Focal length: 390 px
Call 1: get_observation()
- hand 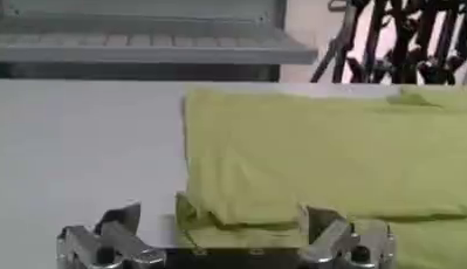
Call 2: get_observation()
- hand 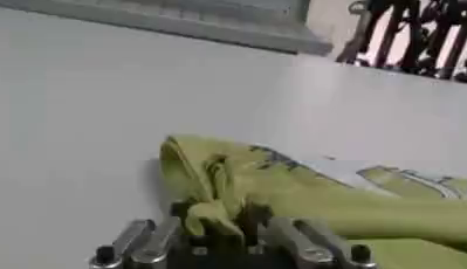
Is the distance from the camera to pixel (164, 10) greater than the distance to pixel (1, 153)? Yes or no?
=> yes
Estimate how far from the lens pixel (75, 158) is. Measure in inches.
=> 9.9 in
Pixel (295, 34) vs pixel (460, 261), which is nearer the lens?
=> pixel (460, 261)
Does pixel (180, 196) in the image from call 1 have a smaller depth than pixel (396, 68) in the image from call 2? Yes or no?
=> yes
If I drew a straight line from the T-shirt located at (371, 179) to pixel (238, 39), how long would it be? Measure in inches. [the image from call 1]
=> 31.3 in
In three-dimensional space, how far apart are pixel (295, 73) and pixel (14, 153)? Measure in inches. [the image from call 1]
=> 48.5 in
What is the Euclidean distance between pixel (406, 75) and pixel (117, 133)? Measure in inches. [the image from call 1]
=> 43.1 in
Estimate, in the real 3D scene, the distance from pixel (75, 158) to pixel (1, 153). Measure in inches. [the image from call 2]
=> 1.8 in
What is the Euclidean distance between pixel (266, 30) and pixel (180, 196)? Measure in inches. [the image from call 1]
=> 39.1 in
